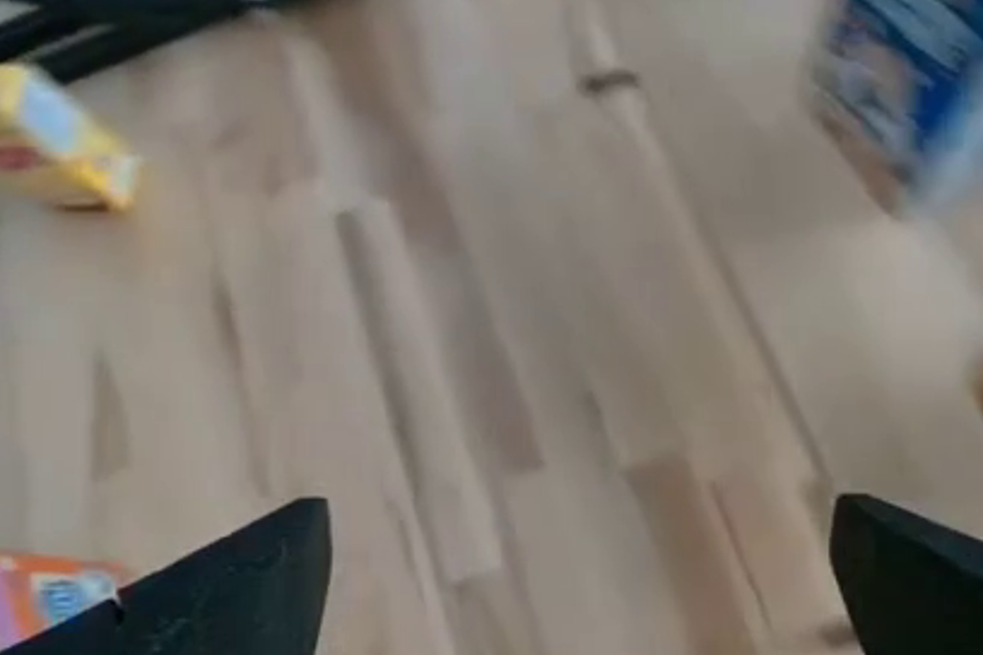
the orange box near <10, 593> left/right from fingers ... Left: 27.0 cm.
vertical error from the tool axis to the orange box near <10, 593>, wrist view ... Down: 17.9 cm.
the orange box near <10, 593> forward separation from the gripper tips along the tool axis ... 23.8 cm.
